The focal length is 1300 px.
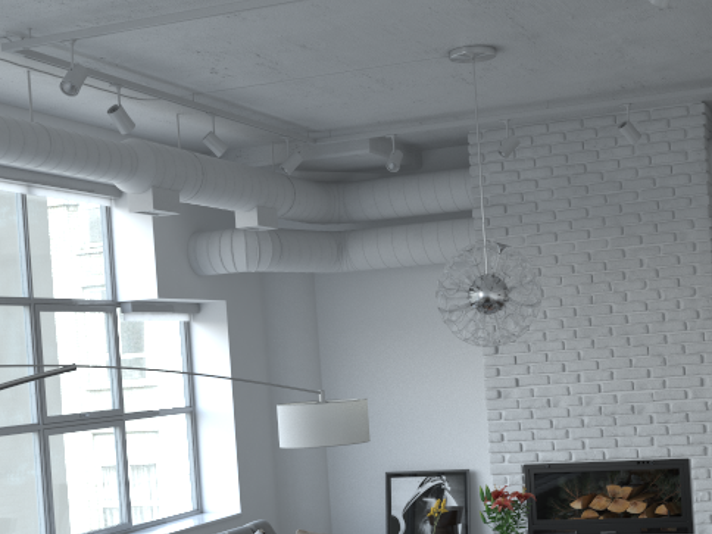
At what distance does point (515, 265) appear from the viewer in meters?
6.63

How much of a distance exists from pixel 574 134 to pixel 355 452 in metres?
3.05

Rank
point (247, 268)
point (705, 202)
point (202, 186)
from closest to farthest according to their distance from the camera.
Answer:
point (202, 186)
point (705, 202)
point (247, 268)

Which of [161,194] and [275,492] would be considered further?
[275,492]

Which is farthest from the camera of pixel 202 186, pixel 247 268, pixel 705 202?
pixel 247 268

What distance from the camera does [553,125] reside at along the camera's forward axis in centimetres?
907

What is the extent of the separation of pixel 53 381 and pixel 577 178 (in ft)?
65.8

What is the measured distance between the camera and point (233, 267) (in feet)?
30.2

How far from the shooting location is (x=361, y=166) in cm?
979

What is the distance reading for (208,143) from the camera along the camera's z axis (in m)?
7.71

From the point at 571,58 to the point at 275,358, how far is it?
396 cm

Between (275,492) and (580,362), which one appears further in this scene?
(275,492)

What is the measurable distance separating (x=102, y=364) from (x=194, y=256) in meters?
32.3

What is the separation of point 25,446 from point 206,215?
711 inches

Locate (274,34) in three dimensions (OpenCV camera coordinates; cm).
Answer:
(-38, -110, 635)

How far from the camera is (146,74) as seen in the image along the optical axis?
7.03 m

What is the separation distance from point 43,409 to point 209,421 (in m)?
1.84

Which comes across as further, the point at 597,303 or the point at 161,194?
the point at 597,303

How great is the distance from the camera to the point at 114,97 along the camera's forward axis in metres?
7.57

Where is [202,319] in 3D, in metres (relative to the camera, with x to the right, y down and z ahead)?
(-1.14, 0.40, 9.78)

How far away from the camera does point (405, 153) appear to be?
32.1ft

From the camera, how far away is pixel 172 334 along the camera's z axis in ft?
146

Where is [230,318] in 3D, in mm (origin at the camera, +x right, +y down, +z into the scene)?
(-929, 385, 9737)
